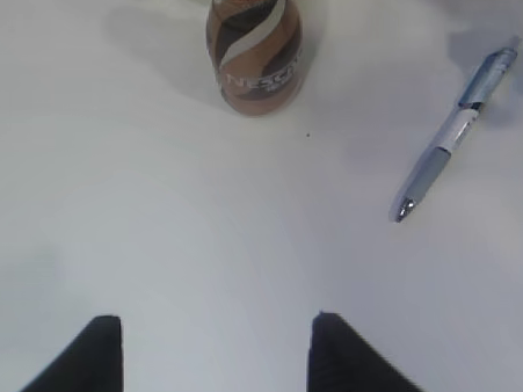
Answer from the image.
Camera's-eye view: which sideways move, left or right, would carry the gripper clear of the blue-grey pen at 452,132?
left
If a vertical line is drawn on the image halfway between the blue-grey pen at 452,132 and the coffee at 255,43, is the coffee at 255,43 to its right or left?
left
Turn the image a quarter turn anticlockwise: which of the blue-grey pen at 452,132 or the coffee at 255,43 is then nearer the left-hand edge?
the coffee
